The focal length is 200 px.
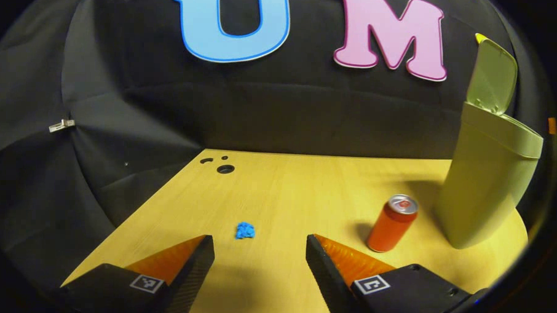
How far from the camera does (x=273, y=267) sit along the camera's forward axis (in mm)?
276

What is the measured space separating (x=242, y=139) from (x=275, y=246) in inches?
15.39

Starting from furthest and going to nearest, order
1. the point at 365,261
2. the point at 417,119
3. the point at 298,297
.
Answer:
the point at 417,119 → the point at 298,297 → the point at 365,261

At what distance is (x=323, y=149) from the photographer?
60.3 cm

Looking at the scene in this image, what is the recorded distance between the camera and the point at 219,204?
0.421m

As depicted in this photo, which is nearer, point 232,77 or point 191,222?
point 191,222

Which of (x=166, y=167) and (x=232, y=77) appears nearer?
(x=232, y=77)

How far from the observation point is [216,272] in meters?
0.257

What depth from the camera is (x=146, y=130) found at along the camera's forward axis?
55.7 cm

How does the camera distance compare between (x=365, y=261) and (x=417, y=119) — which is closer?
(x=365, y=261)

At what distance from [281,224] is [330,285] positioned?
0.958ft

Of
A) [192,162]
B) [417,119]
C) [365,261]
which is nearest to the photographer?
[365,261]

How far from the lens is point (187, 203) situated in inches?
16.26

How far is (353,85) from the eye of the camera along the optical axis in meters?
0.462

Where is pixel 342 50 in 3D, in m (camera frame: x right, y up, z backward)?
(0.165, 0.297, -0.409)

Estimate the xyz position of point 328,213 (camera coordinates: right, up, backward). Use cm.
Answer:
(11.1, -13.9, -40.3)

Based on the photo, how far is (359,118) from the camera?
52.1cm

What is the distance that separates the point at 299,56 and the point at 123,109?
1.958ft

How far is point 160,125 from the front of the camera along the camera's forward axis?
1.880 feet

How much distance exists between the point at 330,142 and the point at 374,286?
21.36 inches

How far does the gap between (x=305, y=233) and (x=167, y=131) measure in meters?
0.558

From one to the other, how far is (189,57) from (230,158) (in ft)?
1.249

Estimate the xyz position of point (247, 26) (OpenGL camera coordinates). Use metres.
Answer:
(-0.069, 0.371, -0.389)
